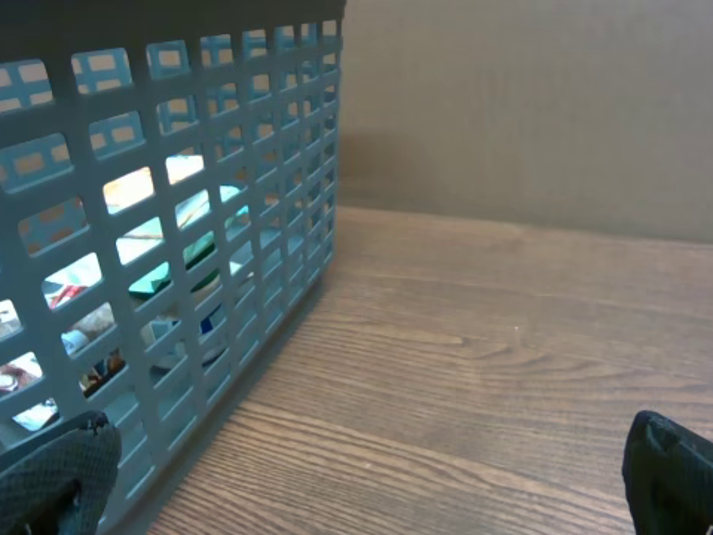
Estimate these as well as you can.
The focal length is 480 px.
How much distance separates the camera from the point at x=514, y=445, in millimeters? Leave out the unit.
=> 300
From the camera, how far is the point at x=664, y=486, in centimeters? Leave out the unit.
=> 8
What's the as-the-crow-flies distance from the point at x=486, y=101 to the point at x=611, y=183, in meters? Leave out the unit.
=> 0.17
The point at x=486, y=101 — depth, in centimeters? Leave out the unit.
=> 56
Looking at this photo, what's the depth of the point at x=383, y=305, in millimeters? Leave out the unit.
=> 444
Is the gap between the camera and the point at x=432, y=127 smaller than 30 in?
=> Yes
